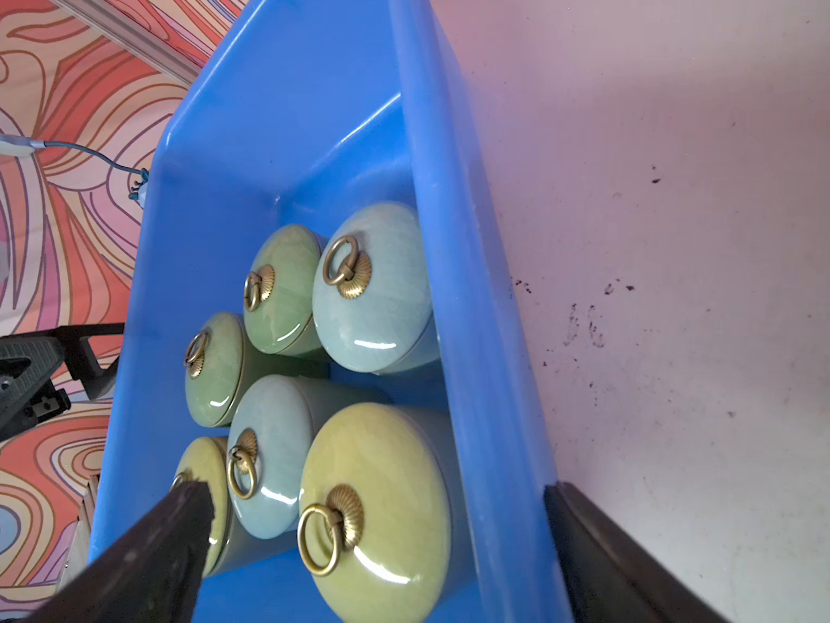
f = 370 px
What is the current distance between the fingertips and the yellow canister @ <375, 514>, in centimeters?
5.0
